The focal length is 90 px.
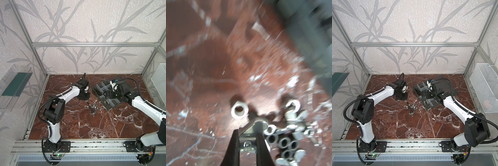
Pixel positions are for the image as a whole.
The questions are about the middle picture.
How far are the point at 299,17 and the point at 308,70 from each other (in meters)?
0.091

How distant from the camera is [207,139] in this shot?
0.147 meters

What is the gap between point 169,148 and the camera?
139mm

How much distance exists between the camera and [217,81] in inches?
5.26

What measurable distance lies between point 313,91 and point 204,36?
0.636 ft

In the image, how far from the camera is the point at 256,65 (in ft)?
0.459

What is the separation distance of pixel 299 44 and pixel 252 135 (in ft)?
0.418

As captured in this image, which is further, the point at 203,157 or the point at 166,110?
the point at 203,157

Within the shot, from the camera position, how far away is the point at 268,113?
0.158 m

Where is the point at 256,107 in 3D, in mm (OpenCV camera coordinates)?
(12, 38, 152)

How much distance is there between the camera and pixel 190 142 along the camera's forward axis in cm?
14.3

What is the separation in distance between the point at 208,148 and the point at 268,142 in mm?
98

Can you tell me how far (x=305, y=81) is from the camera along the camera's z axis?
0.529 ft

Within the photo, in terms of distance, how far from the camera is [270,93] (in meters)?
0.152

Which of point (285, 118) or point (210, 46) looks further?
point (285, 118)

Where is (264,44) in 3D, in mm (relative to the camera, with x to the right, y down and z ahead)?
(22, -53, 136)

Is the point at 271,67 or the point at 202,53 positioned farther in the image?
the point at 271,67
